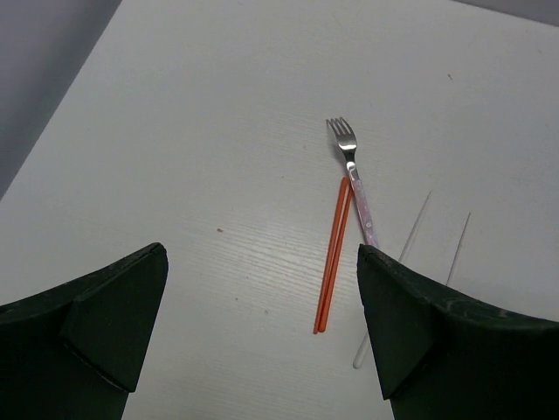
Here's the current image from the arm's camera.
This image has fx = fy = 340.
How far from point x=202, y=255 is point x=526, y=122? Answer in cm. My estimate is 48.3 centimetres.
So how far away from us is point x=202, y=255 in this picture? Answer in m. About 0.383 metres.
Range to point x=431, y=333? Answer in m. About 0.079 metres.
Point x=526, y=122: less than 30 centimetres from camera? Nope
